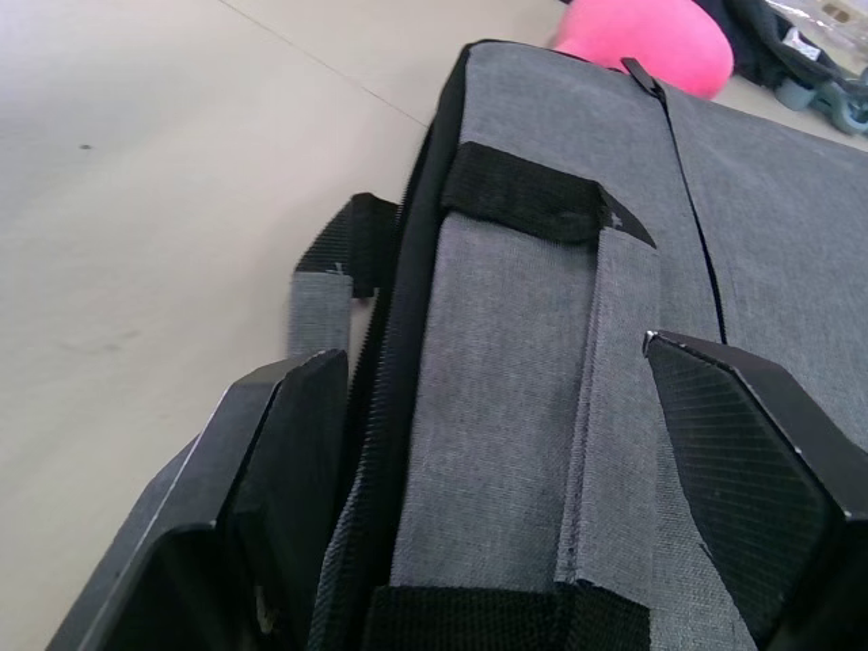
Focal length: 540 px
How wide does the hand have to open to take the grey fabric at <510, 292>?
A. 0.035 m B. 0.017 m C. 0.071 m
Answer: A
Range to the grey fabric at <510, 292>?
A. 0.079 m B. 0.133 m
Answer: B
